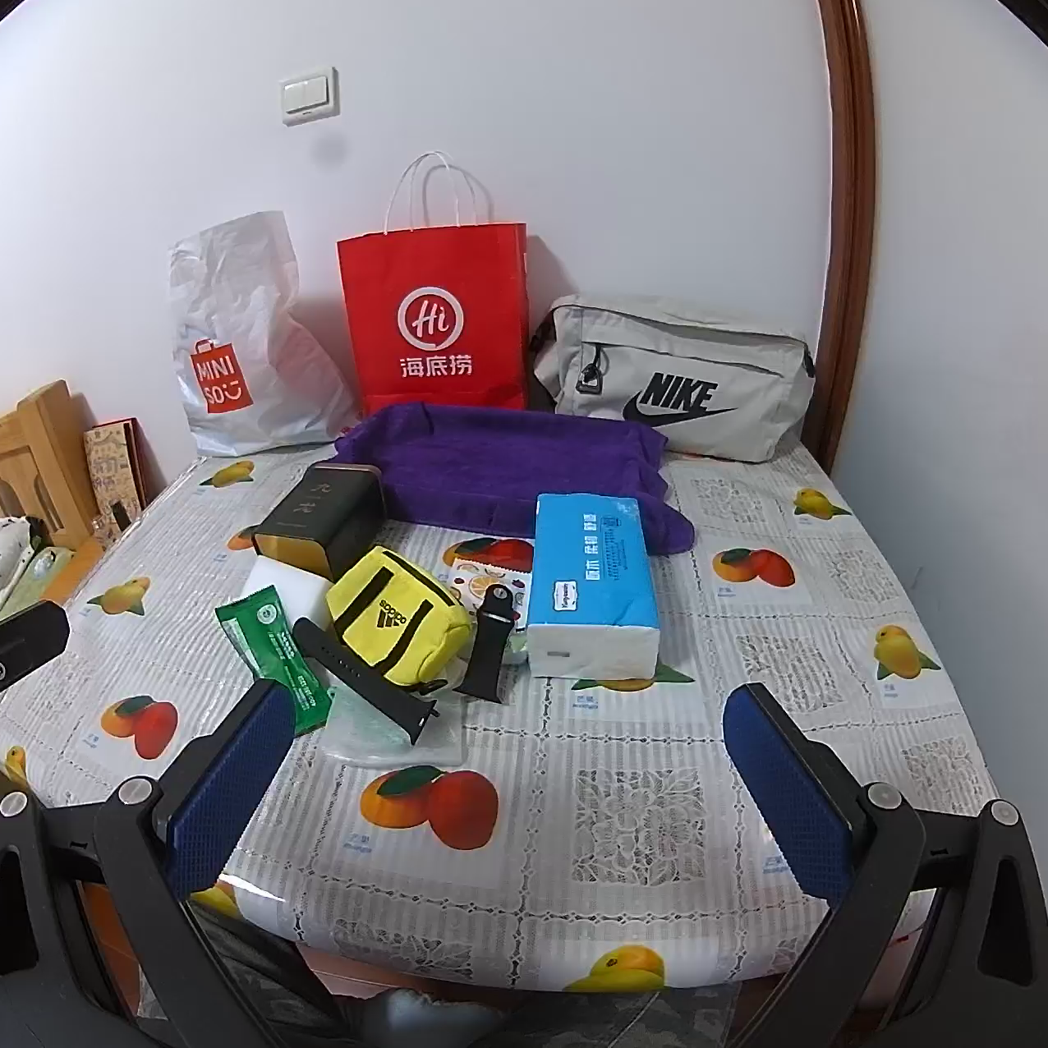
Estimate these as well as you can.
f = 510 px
(1) Seen from the camera, which direction should I sweep my arm to get from the blue tissue pack over to the green wipes packet @ column 274, row 638: right or left?
Solution: Left.
(2) If I want to set a napkin beside the green wipes packet @ column 274, row 638 on the side facing the blue tissue pack, which side of the green wipes packet @ column 274, row 638 is that in the image, right or left?
Solution: Right.
(3) Is the dark tin @ column 319, row 519 less or more of a hazard to an arm working on the left side of the view than to one on the right?
Solution: More.
